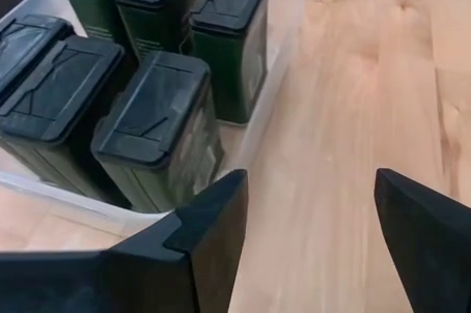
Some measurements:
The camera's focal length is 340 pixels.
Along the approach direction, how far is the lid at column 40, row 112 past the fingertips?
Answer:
2.9 centimeters
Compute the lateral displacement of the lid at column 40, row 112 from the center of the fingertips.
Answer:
Left 10.4 centimeters
